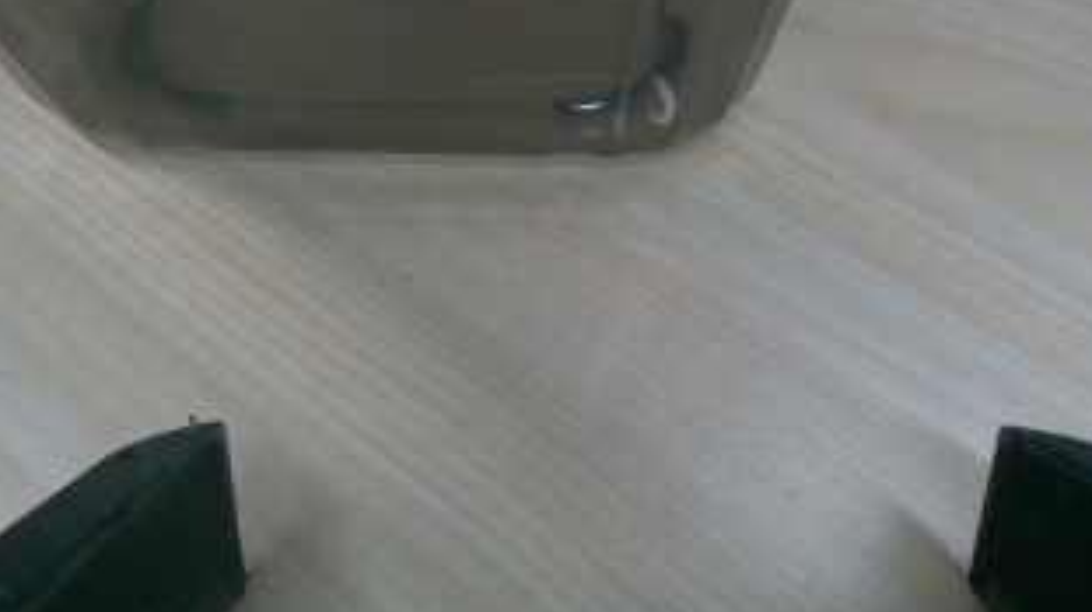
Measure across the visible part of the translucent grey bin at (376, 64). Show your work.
True span ≈ 13.8 cm
Opposite edges: (12, 66), (757, 66)
Span in pixels = 757 − 12 = 745 px
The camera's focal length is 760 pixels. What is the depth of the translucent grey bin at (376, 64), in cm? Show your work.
Distance from the camera = focal length × true span / span in pixels = 760 × 13.8 / 745 = 14.1 cm
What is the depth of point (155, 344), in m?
0.115
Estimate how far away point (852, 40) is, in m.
0.144
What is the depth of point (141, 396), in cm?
11.1
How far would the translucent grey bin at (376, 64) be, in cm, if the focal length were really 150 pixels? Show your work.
Distance from the camera = focal length × true span / span in pixels = 150 × 13.8 / 745 = 2.8 cm
